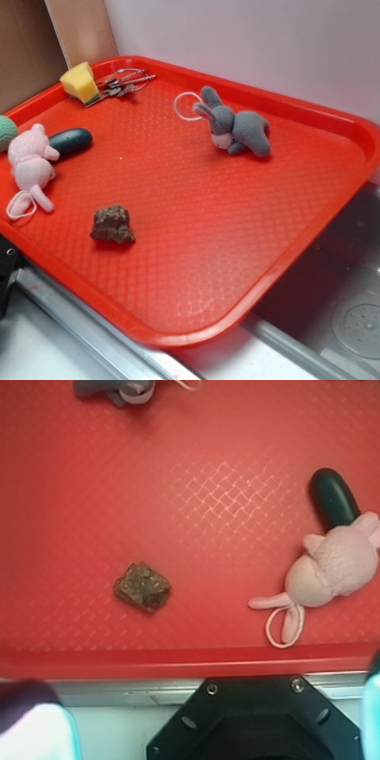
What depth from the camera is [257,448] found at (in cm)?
29.6

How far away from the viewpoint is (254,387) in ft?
0.979

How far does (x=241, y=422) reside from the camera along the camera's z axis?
0.298 metres

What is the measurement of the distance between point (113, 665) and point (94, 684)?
0.030 m

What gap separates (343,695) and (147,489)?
0.210 meters

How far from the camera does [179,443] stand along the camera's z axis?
0.301m

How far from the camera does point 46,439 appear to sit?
12.22 inches

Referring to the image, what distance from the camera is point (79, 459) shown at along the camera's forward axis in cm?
30.7

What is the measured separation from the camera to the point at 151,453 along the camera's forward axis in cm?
30.3

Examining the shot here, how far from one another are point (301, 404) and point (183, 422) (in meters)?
0.092

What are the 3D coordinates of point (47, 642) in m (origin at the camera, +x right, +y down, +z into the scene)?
(-0.106, 0.054, 0.301)

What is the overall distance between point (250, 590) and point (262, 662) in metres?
0.052

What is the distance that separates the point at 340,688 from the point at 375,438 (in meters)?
0.191

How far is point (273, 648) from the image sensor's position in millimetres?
284

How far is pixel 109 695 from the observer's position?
11.83 inches

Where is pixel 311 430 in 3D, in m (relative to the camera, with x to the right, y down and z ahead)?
(0.092, -0.107, 0.293)

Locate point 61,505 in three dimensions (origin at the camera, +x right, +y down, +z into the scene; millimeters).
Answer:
(-97, -49, 306)

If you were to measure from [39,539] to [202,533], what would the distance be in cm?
12.4
